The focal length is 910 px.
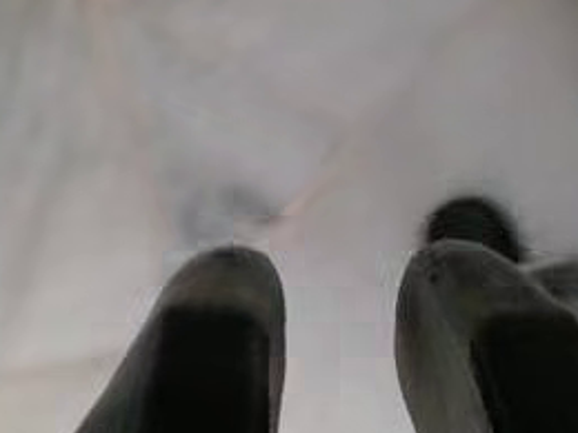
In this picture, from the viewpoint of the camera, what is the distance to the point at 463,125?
65.1cm

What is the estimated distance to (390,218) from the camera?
2.169 ft

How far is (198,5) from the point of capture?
2.196ft

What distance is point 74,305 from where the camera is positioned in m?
0.701

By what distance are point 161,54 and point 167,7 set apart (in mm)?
35

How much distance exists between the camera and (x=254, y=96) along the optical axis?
2.192 ft

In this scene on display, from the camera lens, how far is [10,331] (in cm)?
71.8

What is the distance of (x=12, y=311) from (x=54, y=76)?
0.621 ft

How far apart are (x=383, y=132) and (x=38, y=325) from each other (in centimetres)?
30.8

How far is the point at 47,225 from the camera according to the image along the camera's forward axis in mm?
699

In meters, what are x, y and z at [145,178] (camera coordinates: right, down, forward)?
(-0.108, -0.029, 0.683)

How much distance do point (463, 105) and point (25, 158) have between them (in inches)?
13.20

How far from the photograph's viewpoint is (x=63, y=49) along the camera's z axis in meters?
0.687

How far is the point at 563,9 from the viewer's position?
63.9 centimetres

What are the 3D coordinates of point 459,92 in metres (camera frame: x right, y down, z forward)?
(0.122, -0.090, 0.650)

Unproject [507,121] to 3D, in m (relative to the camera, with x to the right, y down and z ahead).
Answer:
(0.157, -0.068, 0.647)
